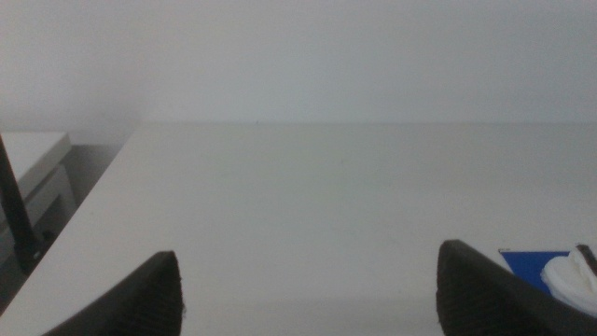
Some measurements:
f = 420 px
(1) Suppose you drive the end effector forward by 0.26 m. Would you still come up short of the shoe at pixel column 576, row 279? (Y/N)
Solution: N
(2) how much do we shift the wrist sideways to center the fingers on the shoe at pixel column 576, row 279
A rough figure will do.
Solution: Right: 9 in
